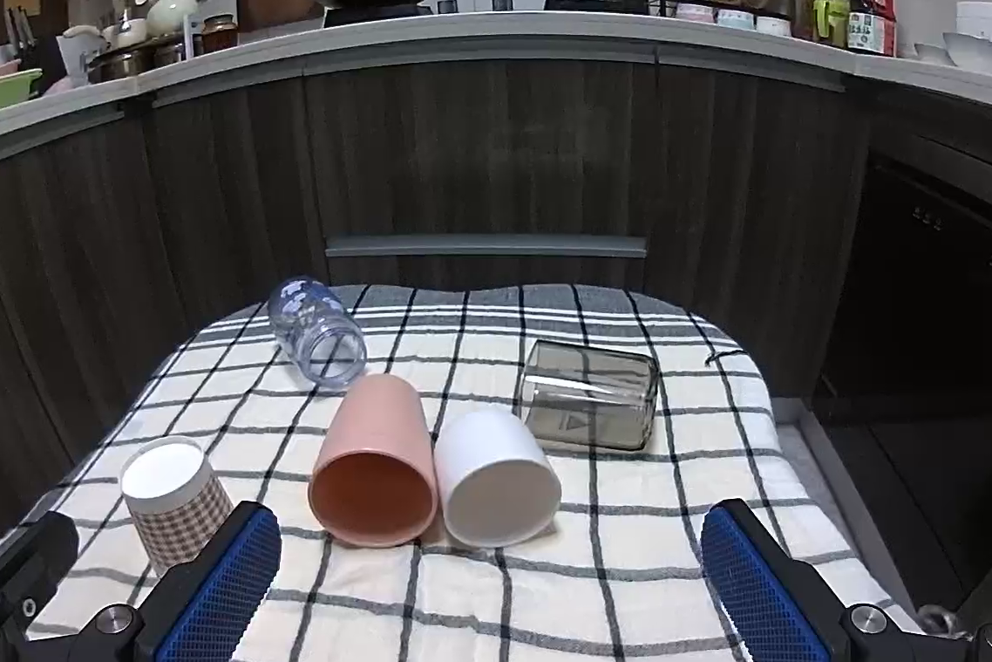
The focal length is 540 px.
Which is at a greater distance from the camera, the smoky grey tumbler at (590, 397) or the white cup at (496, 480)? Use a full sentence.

Between the smoky grey tumbler at (590, 397) and the white cup at (496, 480), the more distant from the lens is the smoky grey tumbler.

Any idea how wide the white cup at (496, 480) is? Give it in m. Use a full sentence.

The real-world width of the white cup at (496, 480) is close to 0.062 m.

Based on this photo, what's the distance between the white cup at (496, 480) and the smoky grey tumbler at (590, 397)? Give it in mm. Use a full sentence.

Going straight from the white cup at (496, 480) to the smoky grey tumbler at (590, 397) covers 110 mm.

